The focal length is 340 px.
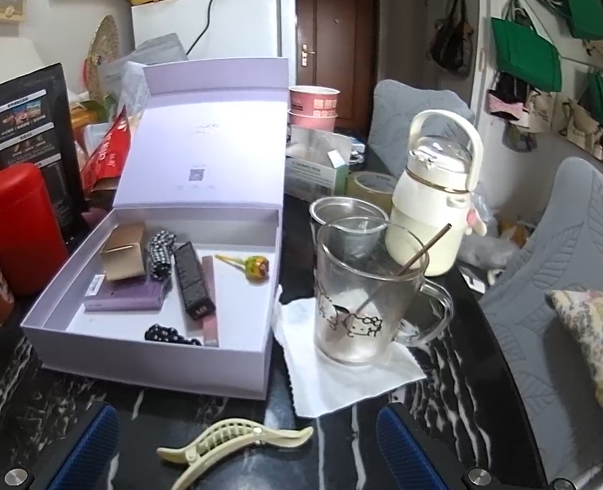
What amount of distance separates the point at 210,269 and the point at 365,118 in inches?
153.51

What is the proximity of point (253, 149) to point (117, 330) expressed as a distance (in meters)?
0.281

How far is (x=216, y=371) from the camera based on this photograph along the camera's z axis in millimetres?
233

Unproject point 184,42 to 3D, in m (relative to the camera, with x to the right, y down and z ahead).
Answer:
(-0.324, -0.651, 0.882)

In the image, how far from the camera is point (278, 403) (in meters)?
0.249

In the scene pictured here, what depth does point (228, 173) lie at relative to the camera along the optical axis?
0.419 m

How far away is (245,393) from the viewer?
245mm

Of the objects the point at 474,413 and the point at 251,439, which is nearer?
the point at 251,439

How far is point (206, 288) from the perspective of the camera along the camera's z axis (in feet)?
1.027

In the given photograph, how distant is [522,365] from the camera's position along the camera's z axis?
411 millimetres

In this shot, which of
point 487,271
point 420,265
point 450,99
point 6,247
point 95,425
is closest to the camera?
point 95,425

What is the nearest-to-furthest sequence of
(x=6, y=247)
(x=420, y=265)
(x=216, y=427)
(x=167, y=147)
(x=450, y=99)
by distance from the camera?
(x=216, y=427)
(x=420, y=265)
(x=6, y=247)
(x=167, y=147)
(x=450, y=99)

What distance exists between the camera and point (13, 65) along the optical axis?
41.8 centimetres

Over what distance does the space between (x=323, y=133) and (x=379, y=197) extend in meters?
0.132

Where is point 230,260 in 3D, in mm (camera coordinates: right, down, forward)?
(-84, 18, 397)

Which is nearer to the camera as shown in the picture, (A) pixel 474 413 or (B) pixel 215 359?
(B) pixel 215 359

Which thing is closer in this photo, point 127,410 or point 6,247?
point 127,410

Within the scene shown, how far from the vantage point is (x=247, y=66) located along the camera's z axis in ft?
1.513

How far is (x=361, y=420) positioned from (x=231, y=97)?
1.511 feet

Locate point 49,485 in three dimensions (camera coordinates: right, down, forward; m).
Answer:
(-0.059, 0.055, 0.048)

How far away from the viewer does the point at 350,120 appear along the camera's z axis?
3.858 metres

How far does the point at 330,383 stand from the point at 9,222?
1.249 ft

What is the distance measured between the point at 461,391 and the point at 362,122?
3982 millimetres
